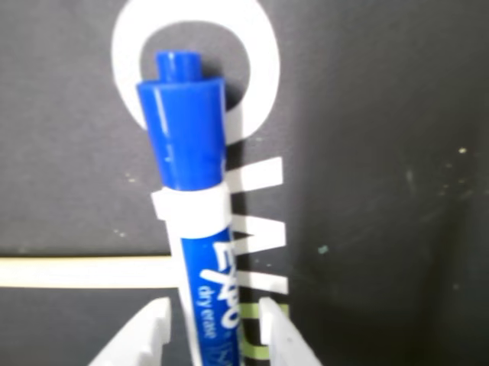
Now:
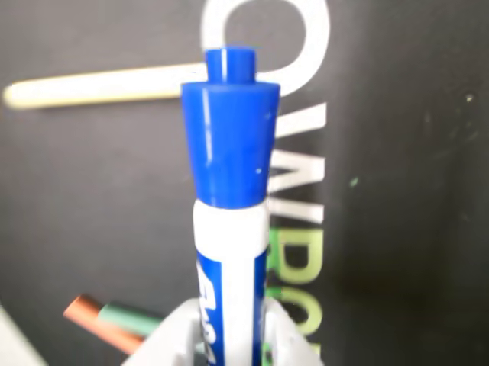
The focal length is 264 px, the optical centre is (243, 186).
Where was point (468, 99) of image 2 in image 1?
[461, 151]
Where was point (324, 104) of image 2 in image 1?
[279, 159]
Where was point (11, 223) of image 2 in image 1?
out of view
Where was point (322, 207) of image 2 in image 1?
[285, 279]
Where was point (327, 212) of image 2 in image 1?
[292, 285]
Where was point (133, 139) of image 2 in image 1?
[37, 197]
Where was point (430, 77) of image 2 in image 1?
[412, 126]
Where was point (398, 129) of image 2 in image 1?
[374, 187]
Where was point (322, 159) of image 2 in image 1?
[282, 224]
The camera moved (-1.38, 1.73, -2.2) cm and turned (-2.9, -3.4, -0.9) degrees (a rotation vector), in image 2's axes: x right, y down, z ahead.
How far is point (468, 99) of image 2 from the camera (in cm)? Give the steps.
In image 1: (461, 151)
Lens distortion: small
Without the rotation = (461, 151) rotated by (2.9, 3.4, 0.9) degrees = (491, 139)
Parallax in y = 139 - 99 = 40 px
Pixels from centre = 139 - 186 = -47 px
Depth = (focal length * move down - pixels from centre * move ahead) / parallax = (264 * 1.73 - (-47) * (-2.2)) / 40 = (456.72 - 103.4) / 40 = 353.32 / 40 = 8.8 cm
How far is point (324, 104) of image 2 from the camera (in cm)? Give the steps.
In image 1: (279, 159)
Lens distortion: small
Without the rotation = (279, 159) rotated by (2.9, 3.4, 0.9) degrees = (296, 146)
Parallax in y = 146 - 104 = 42 px
Pixels from centre = 146 - 186 = -40 px
Depth = (focal length * move down - pixels from centre * move ahead) / parallax = (264 * 1.73 - (-40) * (-2.2)) / 42 = (456.72 - 88) / 42 = 368.72 / 42 = 8.8 cm
